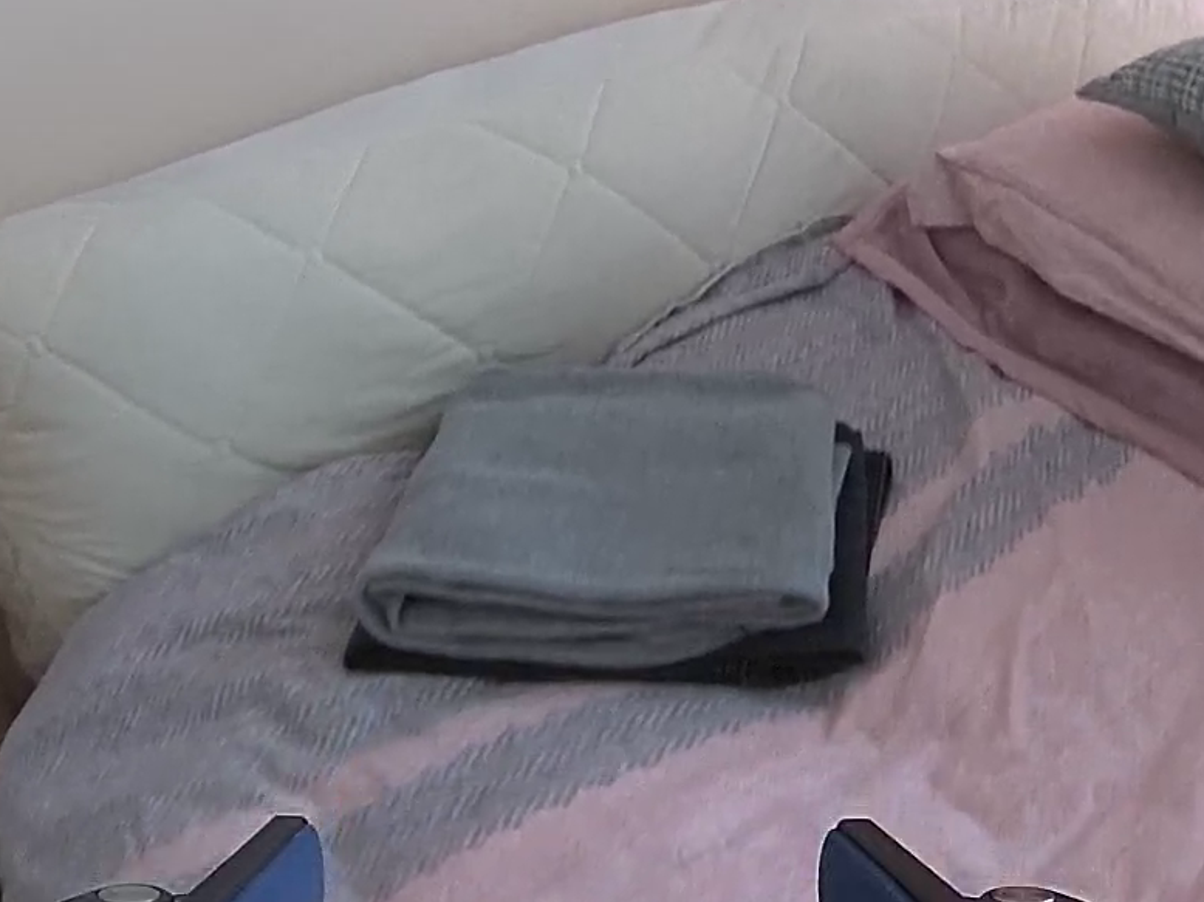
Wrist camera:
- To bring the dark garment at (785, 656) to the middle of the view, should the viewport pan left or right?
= right
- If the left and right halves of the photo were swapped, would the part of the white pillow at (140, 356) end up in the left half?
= no
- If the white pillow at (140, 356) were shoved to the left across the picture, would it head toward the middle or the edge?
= the edge
